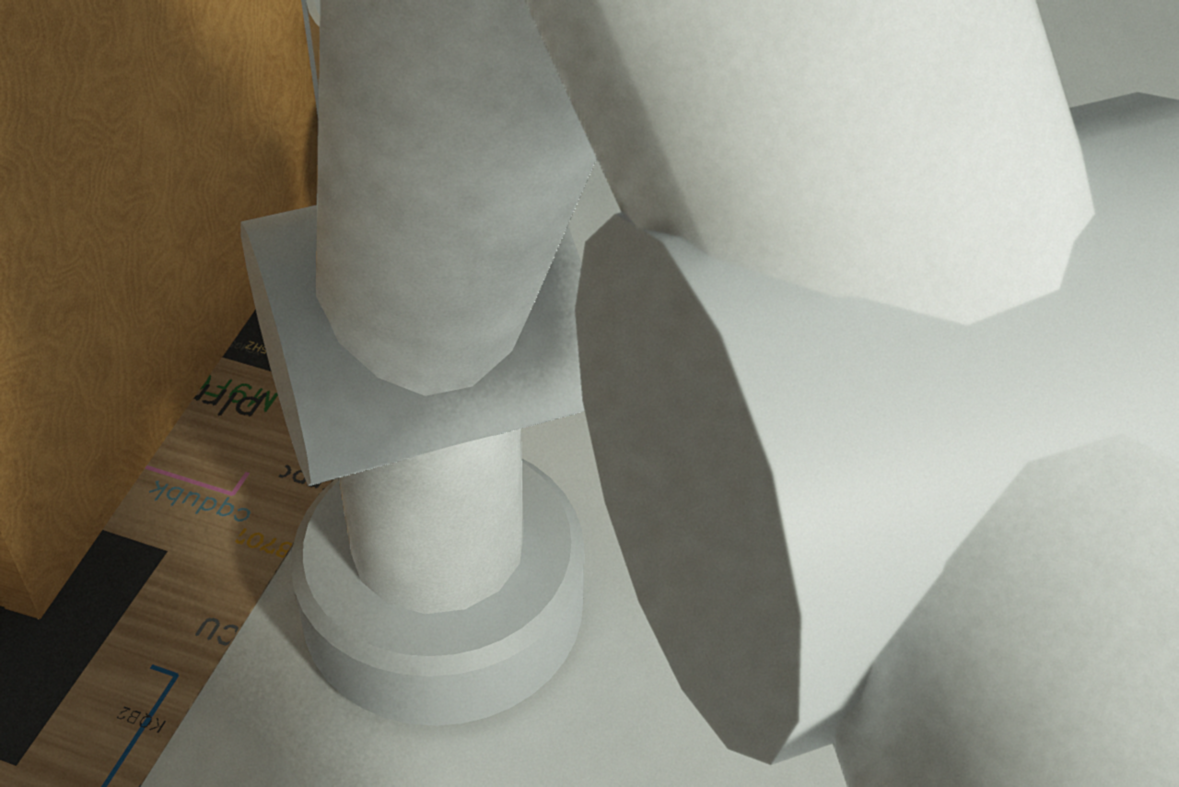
The spot at pixel [288, 264] is how far from the camera? (Unit: centimetres) -> Around 33.3 cm.
Does the camera see the spot at pixel [671, 522] from a shorter distance than the spot at pixel [680, 79]? -> No.
How much more distant than the spot at pixel [865, 176] is the spot at pixel [273, 12]? (Unit: centimetres) -> The spot at pixel [273, 12] is 36.5 cm farther back.
How much distance separates the camera from the spot at pixel [333, 622]? (Unit: centimetres) -> I'd say 41.6 cm.
